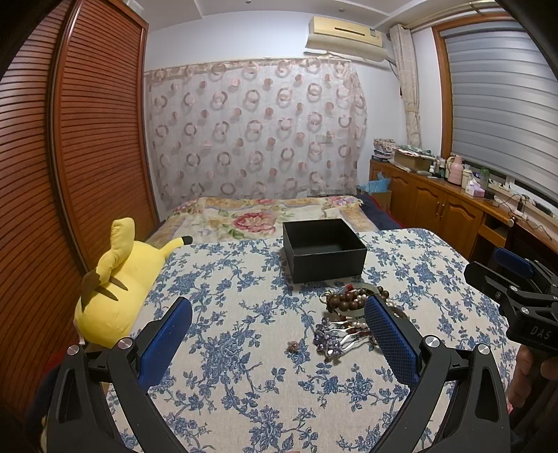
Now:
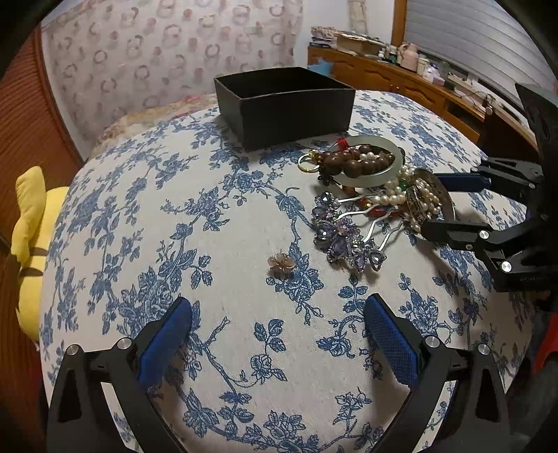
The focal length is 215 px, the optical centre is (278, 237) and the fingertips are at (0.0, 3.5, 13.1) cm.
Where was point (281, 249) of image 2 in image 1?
[296, 340]
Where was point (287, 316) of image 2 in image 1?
[289, 368]
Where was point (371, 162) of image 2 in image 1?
[356, 303]
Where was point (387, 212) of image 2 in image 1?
[357, 331]
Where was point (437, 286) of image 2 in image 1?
[377, 374]
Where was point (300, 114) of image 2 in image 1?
[329, 267]
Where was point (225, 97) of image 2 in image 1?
[287, 240]
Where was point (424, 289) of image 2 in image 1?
[367, 374]
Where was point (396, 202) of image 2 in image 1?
[365, 326]
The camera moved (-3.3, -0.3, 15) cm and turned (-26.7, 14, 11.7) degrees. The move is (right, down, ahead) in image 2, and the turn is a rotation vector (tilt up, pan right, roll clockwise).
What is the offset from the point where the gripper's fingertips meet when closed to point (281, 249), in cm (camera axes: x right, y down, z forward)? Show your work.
Same point in image 1: (296, 340)
Lens distortion: too large to triangulate
Estimated depth ≈ 13.7 cm
Right of the camera = (x - centre x) · depth / focal length = (281 - 278) · 13.7 / 215 = 0.2 cm
Down from the camera = (y - centre y) · depth / focal length = (249 - 237) · 13.7 / 215 = 0.8 cm
From the fingertips = (right, down, depth) - fingertips = (0.2, 0.8, 13.7) - (0.0, 3.5, 13.1) = (0.2, -2.7, 0.6) cm
Between the fingers? no
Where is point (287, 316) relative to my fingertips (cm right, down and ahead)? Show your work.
Same point in image 1: (289, 368)
Lens distortion: too large to triangulate
Estimated depth ≈ 11.3 cm
Right of the camera ≈ 0.5 cm
Down from the camera ≈ 4.4 cm
From the fingertips = (right, down, depth) - fingertips = (0.5, 4.4, 11.3) - (0.0, 3.5, 13.1) = (0.5, 0.9, -1.8) cm
Between the fingers? yes
